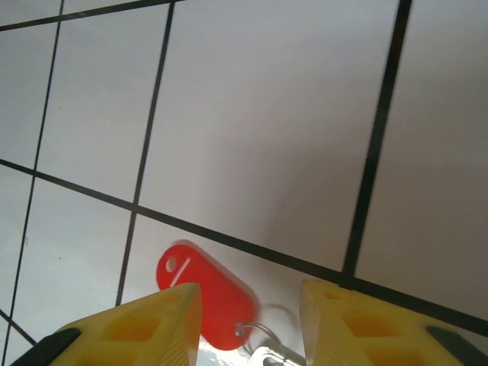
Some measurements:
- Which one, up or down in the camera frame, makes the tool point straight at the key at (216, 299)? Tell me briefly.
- Down, toward the key at (216, 299).
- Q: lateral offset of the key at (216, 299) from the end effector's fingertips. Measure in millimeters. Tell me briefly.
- 13 millimetres to the left, roughly.
